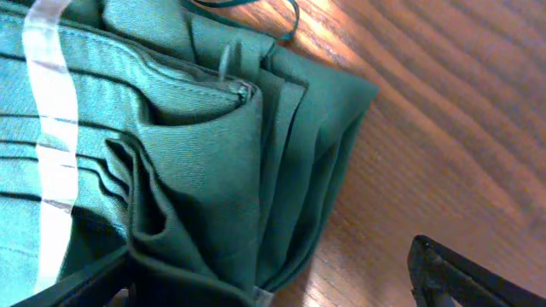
Reaching the green cloth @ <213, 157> means the fingers travel 0.017 m left, 0.036 m up and 0.002 m forward.
Aligning the claw with the white strip @ <57, 186> in the gripper's frame takes 0.080 m left and 0.017 m up.
The axial distance from the jaws to the white strip @ <57, 186> is 0.015 m.
